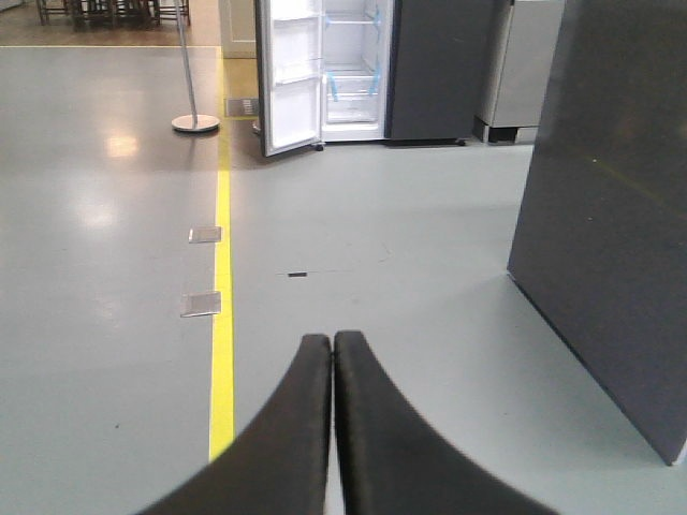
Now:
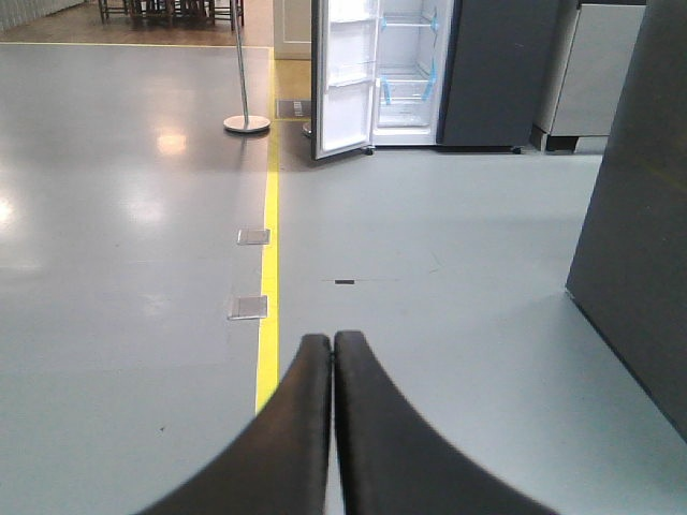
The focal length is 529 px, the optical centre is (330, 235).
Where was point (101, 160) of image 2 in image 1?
[45, 164]
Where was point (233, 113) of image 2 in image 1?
[181, 113]
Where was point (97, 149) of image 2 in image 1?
[40, 153]
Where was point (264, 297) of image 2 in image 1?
[217, 293]
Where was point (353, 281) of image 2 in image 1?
[306, 273]
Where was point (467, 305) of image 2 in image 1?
[416, 291]
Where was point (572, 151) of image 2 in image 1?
[513, 142]
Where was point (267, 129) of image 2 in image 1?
[217, 128]
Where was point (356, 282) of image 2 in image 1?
[309, 274]
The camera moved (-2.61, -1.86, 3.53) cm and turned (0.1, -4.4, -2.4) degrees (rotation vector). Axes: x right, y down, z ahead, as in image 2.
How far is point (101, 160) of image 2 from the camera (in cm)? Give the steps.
Same point in image 1: (45, 164)
Lens distortion: small
Without the rotation = (45, 164) rotated by (-0.1, 4.4, 2.4) degrees = (99, 157)
Parallax in y = 157 - 160 = -3 px, too small to triangulate
Estimated depth: about 259.4 cm
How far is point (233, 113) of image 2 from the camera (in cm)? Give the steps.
Same point in image 1: (181, 113)
Lens distortion: small
Without the rotation = (181, 113) rotated by (-0.1, 4.4, 2.4) degrees = (229, 111)
Parallax in x = 229 - 233 = -4 px, too small to triangulate
Estimated depth: about 331.4 cm
